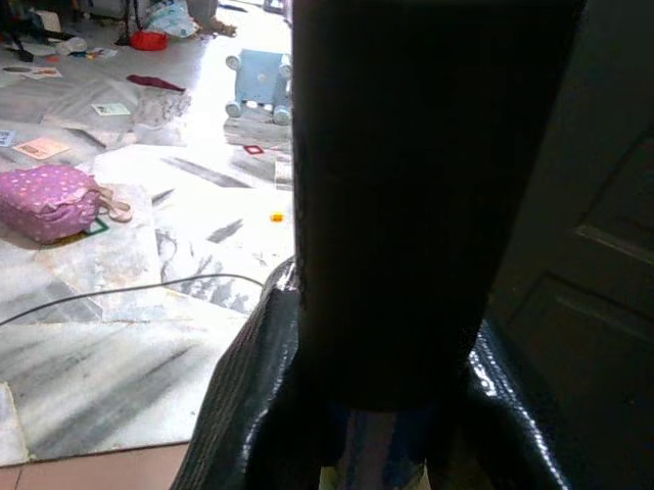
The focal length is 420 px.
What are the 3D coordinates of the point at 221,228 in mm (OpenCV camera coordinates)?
(-347, -46, 1344)

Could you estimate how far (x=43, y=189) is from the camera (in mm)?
1113

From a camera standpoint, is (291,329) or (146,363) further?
(146,363)

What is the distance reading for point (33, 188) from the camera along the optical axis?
1.11m

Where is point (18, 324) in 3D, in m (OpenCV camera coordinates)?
(-0.699, 0.184, 0.936)

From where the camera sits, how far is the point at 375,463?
6.7 centimetres

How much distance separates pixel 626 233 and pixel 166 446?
0.86 m

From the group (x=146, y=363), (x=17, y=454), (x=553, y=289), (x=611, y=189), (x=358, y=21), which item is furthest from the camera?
(x=146, y=363)

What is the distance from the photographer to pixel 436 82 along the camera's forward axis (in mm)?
58

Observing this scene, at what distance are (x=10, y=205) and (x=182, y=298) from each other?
0.50 meters

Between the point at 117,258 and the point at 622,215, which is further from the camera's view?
the point at 117,258

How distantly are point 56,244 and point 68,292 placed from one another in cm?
19.5

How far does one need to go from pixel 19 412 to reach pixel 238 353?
989mm

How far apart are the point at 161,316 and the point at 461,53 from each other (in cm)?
108.7

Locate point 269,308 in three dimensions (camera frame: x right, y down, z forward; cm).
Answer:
(-1.0, 1.1, 6.9)

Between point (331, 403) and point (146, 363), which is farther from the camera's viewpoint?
point (146, 363)

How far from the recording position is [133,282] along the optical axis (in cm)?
109.8

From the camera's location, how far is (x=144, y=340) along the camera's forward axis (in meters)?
0.97

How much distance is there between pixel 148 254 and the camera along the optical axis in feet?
3.89

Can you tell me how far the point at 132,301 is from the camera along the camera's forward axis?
1.05 m

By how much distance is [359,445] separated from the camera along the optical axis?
0.07 metres

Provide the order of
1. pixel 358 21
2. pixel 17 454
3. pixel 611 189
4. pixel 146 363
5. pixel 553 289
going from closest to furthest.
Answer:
pixel 358 21, pixel 611 189, pixel 553 289, pixel 17 454, pixel 146 363

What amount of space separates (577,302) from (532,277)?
70mm
